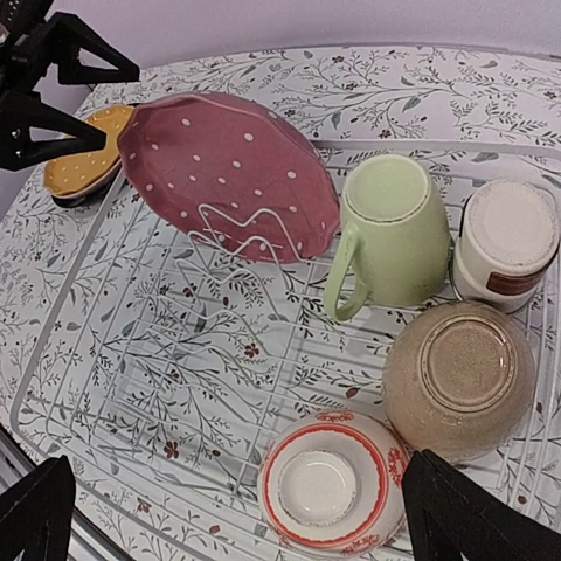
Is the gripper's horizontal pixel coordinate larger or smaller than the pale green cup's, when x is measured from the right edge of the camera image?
larger
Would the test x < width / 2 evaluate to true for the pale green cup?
no
